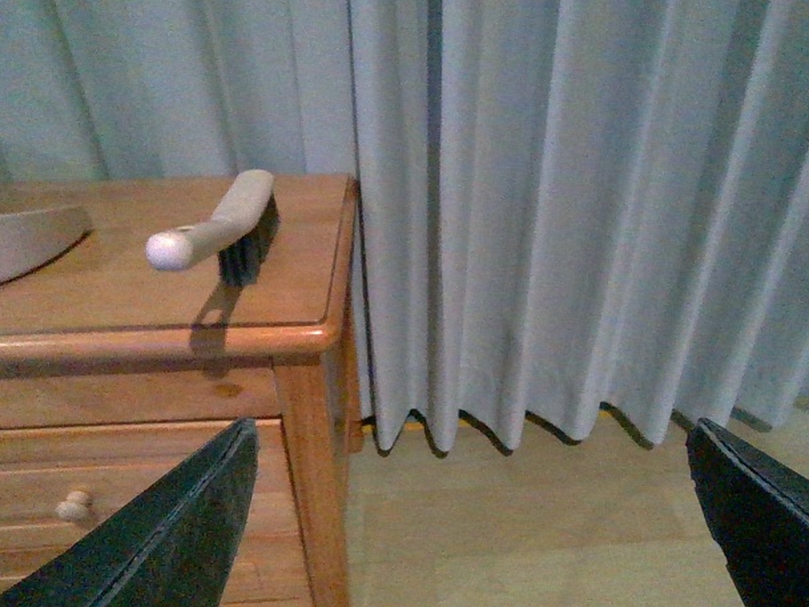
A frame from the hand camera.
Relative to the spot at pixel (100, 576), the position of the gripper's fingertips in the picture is higher.
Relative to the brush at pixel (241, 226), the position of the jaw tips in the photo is lower.
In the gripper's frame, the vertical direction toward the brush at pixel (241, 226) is down.
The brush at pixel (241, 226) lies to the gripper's left.
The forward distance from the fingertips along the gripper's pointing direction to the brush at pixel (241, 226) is 31.5 cm.
